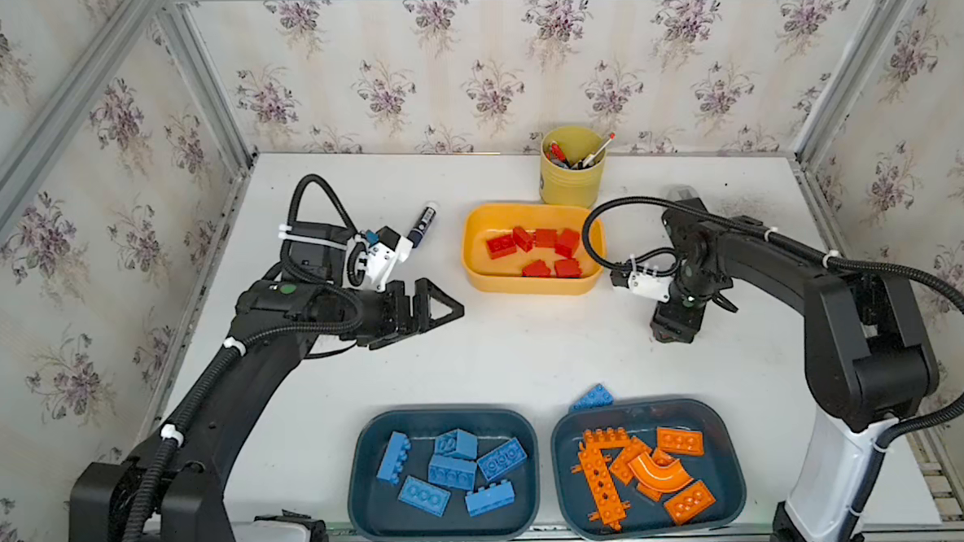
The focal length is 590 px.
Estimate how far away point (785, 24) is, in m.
1.08
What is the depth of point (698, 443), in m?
0.85
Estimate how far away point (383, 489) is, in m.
0.80
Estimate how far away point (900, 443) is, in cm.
87.8
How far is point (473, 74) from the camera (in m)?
1.15
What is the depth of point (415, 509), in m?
0.79
